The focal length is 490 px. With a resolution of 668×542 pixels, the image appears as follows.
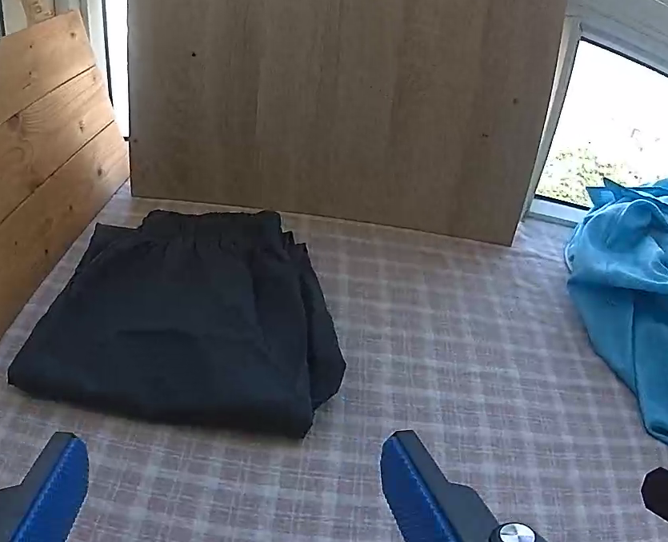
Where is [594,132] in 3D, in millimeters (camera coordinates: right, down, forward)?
(472, -246, 762)

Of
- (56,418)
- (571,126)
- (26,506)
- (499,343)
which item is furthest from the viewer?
(571,126)

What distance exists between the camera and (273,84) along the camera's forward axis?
0.579 m

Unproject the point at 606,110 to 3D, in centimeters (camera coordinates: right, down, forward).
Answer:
(49.2, -28.1, 73.7)

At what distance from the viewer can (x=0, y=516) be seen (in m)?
0.066

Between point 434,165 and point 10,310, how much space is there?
1.758 ft

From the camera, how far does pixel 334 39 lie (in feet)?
1.813

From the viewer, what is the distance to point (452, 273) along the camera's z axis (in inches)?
24.01

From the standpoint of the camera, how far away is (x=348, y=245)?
620 millimetres

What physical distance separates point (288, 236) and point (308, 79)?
200mm

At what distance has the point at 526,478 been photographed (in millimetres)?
392

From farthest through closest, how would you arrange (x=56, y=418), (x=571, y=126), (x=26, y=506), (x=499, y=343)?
(x=571, y=126)
(x=499, y=343)
(x=56, y=418)
(x=26, y=506)

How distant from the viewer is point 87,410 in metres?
0.364

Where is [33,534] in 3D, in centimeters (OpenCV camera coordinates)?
(-5.3, 4.9, 6.8)

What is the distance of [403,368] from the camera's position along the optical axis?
0.471 metres

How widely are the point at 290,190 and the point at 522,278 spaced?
335mm

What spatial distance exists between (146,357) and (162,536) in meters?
0.151

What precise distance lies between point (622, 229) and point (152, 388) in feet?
1.968

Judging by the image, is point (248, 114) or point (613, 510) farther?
point (248, 114)

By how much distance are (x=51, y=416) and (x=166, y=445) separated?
10.6 centimetres

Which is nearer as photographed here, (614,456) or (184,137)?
(614,456)

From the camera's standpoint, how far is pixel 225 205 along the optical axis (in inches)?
25.98
